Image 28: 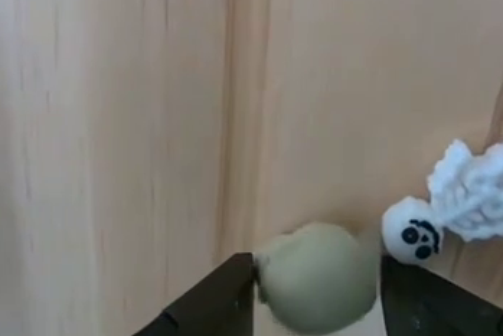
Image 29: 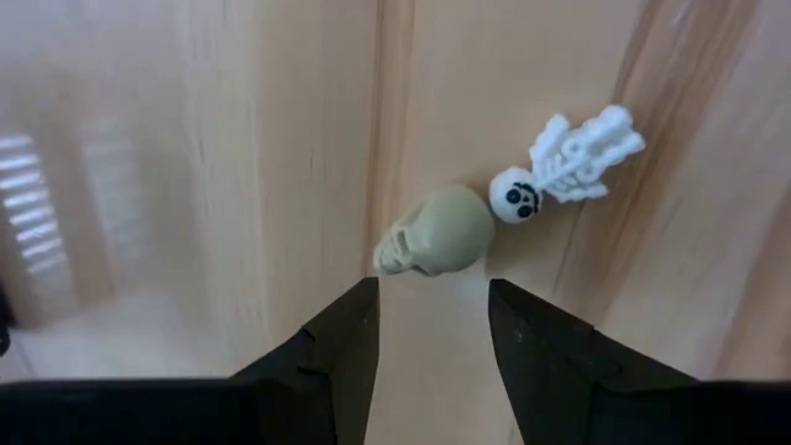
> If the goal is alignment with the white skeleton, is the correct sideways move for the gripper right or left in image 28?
right
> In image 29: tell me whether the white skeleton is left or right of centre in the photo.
right
